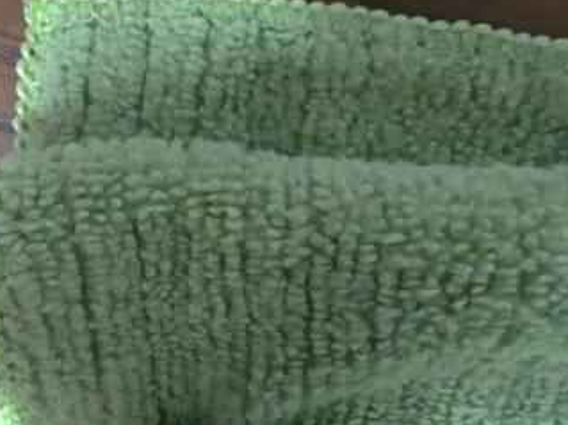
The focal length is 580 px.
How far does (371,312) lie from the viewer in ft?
0.274

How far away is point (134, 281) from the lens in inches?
3.03

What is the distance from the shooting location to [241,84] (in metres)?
0.080

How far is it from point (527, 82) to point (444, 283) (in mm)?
30

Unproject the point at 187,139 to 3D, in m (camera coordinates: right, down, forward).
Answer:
(-0.013, -0.010, 0.080)

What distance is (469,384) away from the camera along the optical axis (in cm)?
9.0

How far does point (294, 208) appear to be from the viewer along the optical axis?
0.260ft

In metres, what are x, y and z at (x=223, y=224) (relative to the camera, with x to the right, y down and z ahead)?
(-0.008, 0.002, 0.077)

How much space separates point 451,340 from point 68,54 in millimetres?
66

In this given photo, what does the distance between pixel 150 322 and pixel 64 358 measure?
0.53 inches

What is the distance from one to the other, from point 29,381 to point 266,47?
0.057 metres

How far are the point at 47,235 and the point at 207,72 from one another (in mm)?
31

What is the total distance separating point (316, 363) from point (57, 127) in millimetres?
50

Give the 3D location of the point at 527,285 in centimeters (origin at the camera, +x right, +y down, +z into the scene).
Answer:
(3.2, 1.0, 8.5)

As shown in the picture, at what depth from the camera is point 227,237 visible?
0.077 metres

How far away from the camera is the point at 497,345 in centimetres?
8.7

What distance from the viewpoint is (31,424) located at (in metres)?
0.079

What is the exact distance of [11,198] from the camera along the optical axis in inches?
2.86
